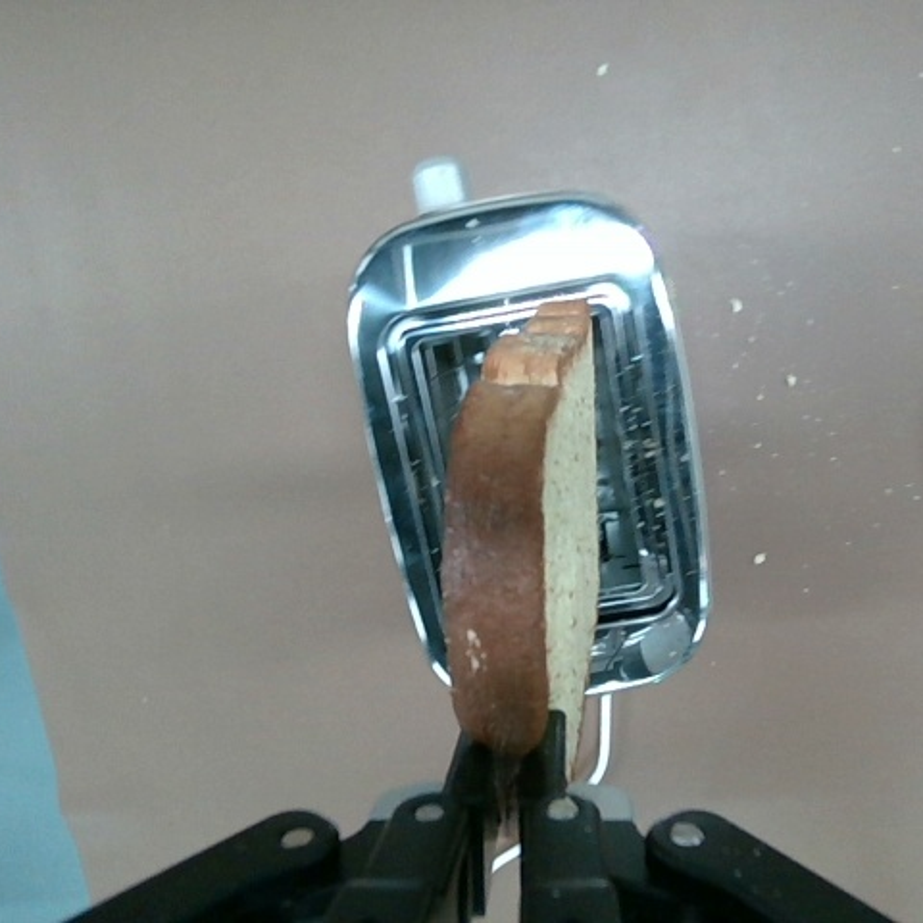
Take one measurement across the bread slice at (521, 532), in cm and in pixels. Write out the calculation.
True size ≈ 8.5 cm
Edge pixels: (521, 333), (521, 754)
Size in pixels = 754 - 333 = 421 px
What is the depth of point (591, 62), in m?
0.481
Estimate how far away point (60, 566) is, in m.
0.564
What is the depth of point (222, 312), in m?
0.520
